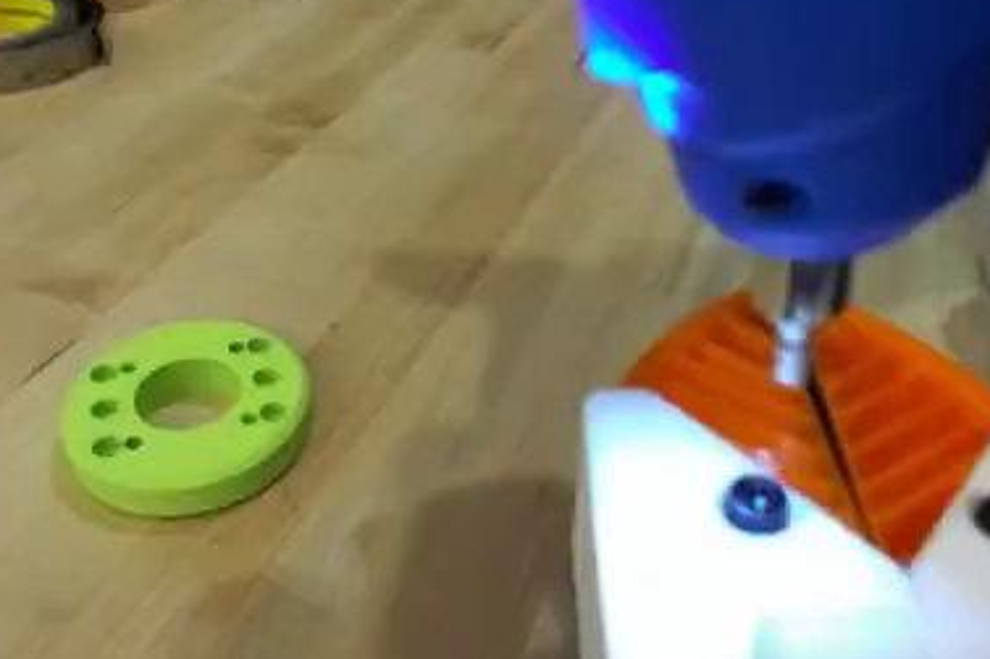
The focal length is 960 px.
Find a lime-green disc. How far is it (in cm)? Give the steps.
Pixel: (182, 421)
Opposite edges: (61, 418), (305, 418)
Size in pixels = 305 - 61 = 244 px
Actual size ≈ 8.6 cm
Distance from the camera = focal length * actual size / size in pixels = 960 * 8.6 / 244 = 33.8 cm
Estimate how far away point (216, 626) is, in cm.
30.5
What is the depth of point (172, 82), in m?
0.587
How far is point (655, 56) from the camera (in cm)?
8.8
